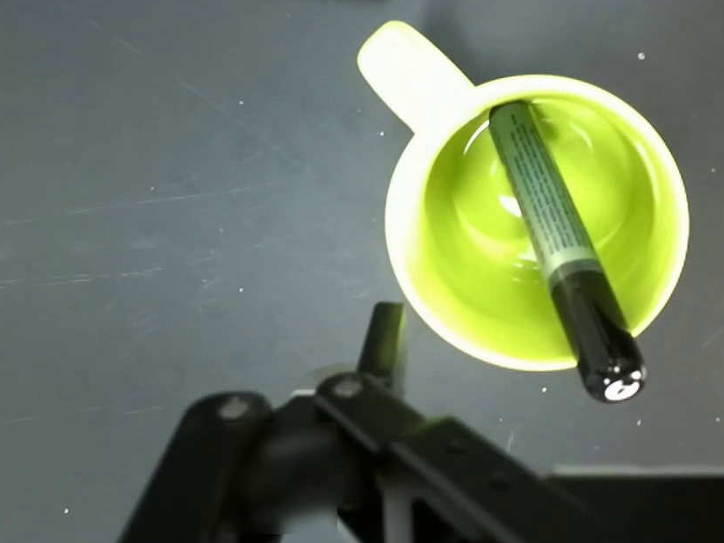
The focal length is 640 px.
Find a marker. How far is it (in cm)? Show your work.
Location: (547, 207)
Opposite edges: (539, 262), (591, 241)
Apparent size = sqrt((591 - 539)^2 + (262 - 241)^2) = 56 px
Physical size ≈ 1.6 cm
Depth = focal length * physical size / apparent size = 640 * 1.6 / 56 = 18.3 cm
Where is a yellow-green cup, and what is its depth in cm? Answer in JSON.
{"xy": [416, 78], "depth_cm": 21.2}
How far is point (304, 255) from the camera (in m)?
0.302
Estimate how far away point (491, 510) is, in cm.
8.0
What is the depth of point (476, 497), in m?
0.082
